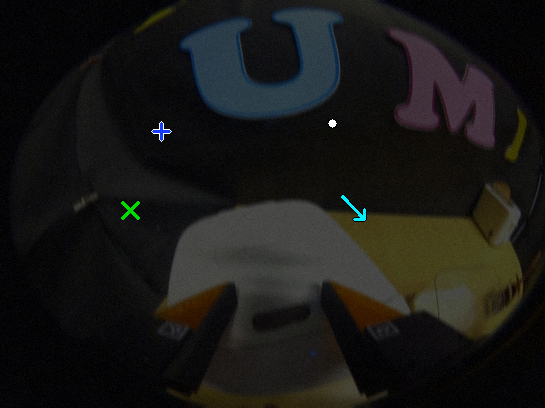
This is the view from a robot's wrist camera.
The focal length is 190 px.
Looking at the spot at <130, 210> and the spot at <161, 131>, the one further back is the spot at <130, 210>.
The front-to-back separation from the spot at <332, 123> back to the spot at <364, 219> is 20 centimetres.
